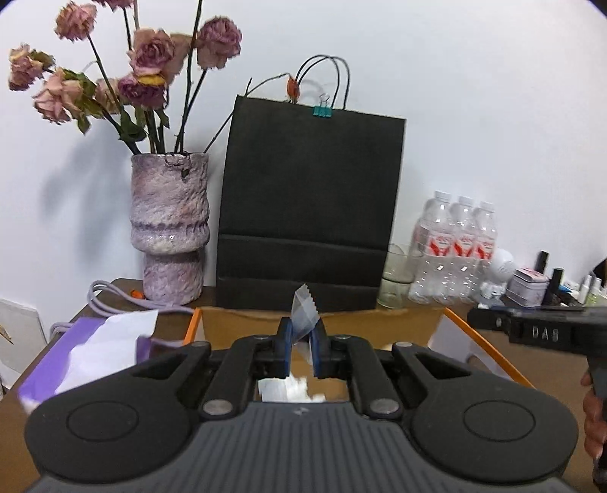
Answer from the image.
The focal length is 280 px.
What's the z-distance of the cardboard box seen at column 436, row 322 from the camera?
The depth is 366 mm.
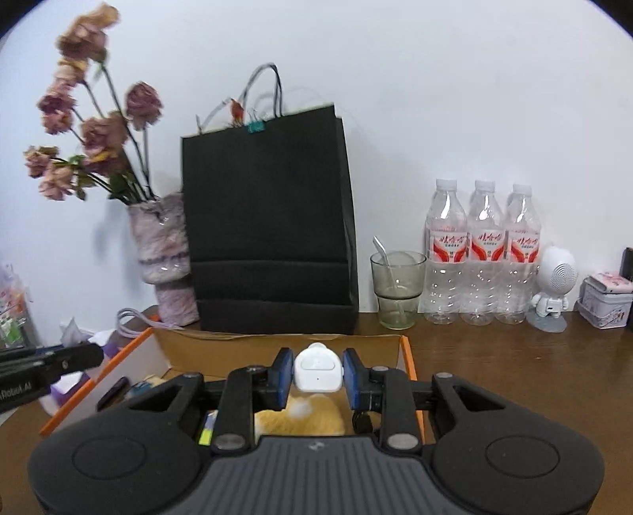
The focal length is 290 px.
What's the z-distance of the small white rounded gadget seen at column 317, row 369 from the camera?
The depth is 113 mm.
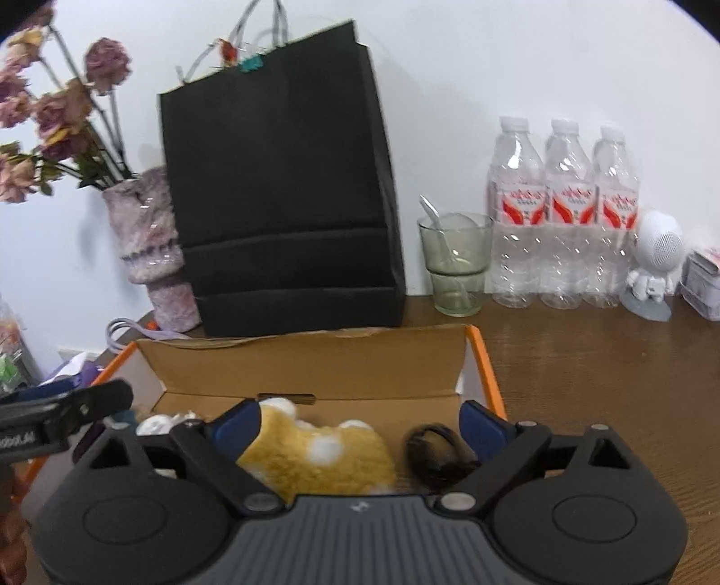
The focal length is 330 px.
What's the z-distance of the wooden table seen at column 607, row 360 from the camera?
The depth is 272 mm.
